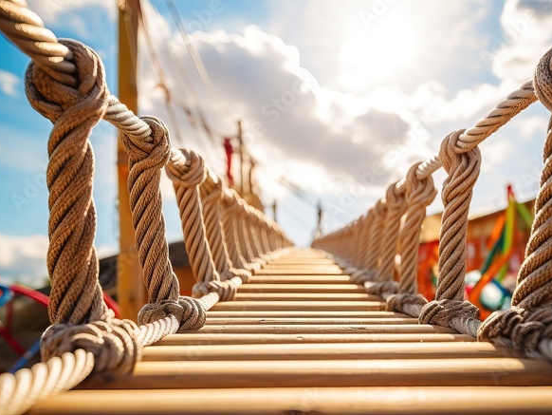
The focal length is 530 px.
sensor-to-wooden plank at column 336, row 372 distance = 72.2 cm.
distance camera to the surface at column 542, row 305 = 84.2 cm.
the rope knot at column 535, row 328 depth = 80.8 cm.
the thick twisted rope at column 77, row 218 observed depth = 75.3 cm.
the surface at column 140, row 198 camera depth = 106.0 cm.
